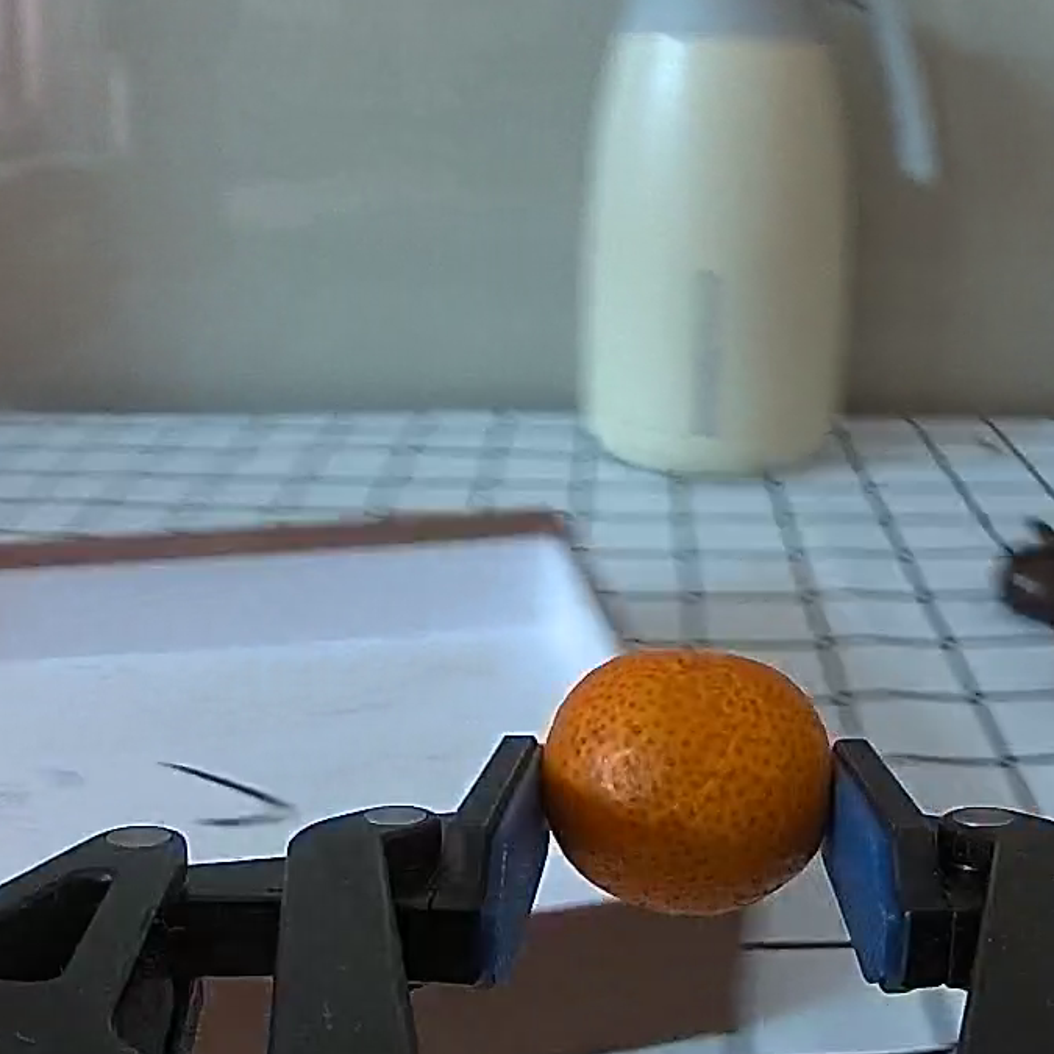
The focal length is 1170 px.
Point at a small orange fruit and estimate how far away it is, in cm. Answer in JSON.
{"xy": [684, 762], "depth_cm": 13.3}
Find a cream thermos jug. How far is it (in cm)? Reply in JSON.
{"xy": [719, 235], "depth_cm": 55.1}
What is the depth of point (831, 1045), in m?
0.248
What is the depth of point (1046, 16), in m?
0.647
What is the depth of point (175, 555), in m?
0.389
